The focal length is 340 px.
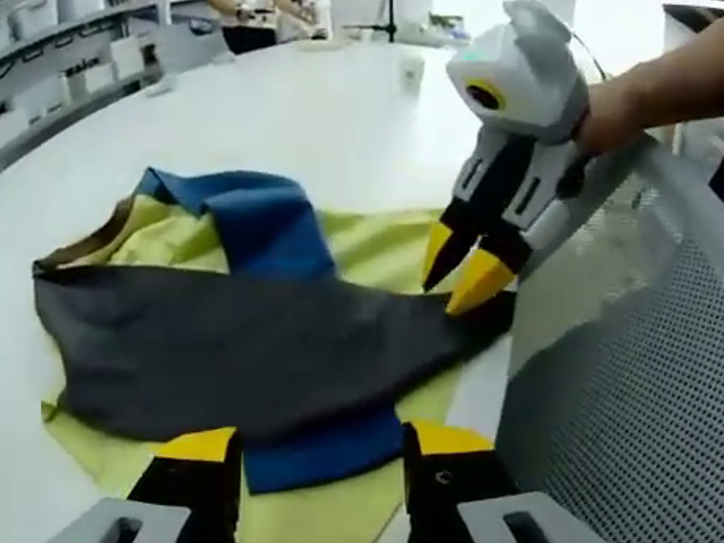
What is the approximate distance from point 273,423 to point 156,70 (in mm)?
2702

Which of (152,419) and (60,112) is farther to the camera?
(60,112)

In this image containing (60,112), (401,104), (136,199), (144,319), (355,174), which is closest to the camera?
(144,319)

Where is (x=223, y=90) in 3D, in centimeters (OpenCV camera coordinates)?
(-34.5, -47.0, 72.0)

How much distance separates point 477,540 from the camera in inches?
1.85

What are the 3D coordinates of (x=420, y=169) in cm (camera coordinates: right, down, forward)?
(7.5, -12.6, 40.3)

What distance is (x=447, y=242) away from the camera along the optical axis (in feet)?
0.754

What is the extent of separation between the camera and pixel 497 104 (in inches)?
6.68

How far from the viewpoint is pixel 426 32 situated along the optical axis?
2.665 metres

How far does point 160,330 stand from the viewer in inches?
7.62

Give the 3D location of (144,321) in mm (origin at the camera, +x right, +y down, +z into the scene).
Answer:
(-150, 35, 196)

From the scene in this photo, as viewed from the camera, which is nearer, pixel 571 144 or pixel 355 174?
pixel 571 144

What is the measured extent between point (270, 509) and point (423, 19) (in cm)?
420.1

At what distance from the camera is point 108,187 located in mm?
367

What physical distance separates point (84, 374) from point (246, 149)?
0.375 metres

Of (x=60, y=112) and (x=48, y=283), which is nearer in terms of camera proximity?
(x=48, y=283)

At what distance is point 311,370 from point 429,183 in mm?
273

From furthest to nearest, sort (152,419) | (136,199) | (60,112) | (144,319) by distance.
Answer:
(60,112)
(136,199)
(144,319)
(152,419)

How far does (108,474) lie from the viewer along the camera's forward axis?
12.8cm

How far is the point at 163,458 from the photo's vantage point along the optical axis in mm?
70

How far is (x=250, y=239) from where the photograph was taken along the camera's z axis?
245mm

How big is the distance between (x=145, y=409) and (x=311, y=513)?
4.39 inches

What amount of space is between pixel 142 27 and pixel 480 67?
332.8 centimetres
